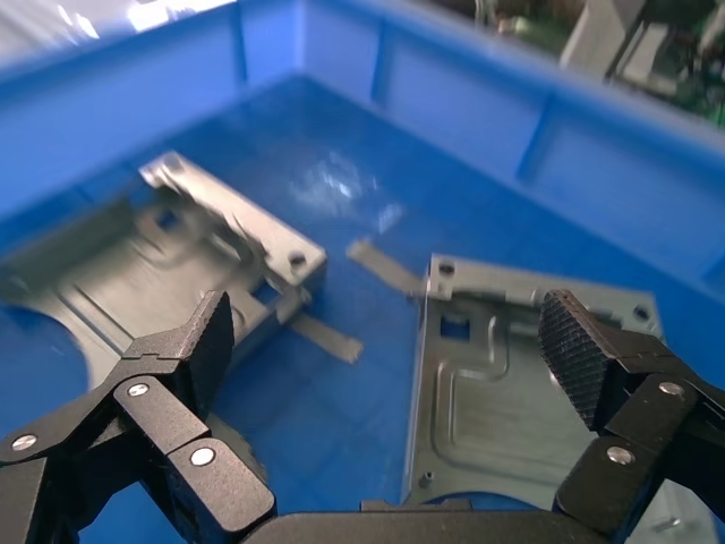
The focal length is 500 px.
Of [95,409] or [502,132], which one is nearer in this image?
[95,409]

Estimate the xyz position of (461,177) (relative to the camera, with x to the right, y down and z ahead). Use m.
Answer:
(0.066, -0.063, 0.332)

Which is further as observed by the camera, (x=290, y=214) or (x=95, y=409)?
(x=290, y=214)

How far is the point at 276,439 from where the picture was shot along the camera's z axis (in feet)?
0.69

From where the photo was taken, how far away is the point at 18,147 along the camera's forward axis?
25.1 centimetres

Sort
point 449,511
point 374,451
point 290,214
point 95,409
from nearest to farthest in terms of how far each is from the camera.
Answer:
point 449,511
point 95,409
point 374,451
point 290,214

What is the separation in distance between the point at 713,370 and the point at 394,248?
18.2cm

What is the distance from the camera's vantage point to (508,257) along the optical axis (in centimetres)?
29.5

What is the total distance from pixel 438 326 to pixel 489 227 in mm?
95

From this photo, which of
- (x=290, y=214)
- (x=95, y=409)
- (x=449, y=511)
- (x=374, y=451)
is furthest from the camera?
(x=290, y=214)

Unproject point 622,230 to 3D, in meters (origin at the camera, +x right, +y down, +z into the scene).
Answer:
(0.157, -0.025, 0.299)

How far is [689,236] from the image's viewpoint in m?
0.28

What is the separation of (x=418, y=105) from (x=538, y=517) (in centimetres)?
30.7

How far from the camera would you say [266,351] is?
239 millimetres

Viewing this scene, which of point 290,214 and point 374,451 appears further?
point 290,214

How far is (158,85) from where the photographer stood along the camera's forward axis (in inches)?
11.72

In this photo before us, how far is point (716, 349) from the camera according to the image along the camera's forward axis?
0.876ft

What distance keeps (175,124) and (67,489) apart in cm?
27.6

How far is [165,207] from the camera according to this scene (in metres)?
0.28

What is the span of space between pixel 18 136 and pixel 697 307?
0.38 metres

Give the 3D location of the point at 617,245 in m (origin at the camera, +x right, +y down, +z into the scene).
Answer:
(0.158, -0.016, 0.306)

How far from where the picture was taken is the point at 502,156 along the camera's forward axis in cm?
32.2

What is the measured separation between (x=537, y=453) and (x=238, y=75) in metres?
0.30
